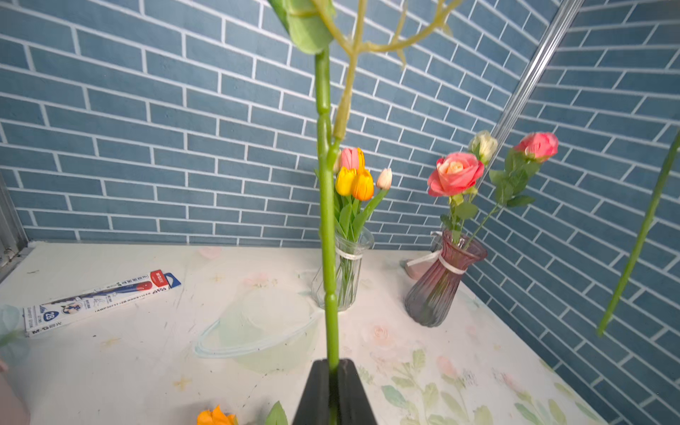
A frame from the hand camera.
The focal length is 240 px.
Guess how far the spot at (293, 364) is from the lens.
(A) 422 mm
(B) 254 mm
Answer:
A
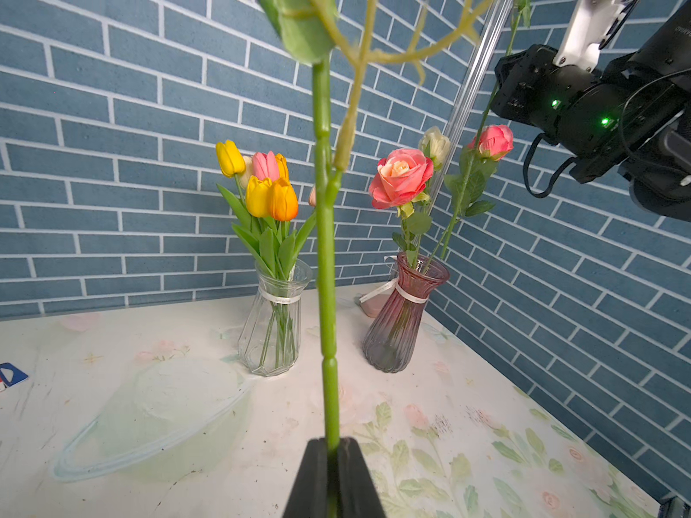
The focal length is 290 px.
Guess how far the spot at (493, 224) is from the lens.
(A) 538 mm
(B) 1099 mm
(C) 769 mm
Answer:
C
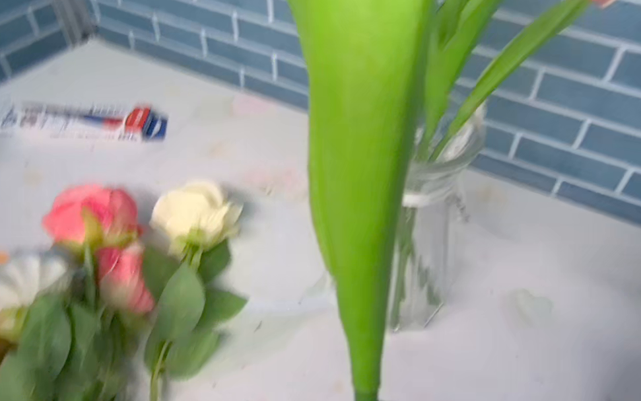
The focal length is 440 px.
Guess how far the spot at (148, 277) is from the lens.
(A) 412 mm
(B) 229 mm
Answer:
A
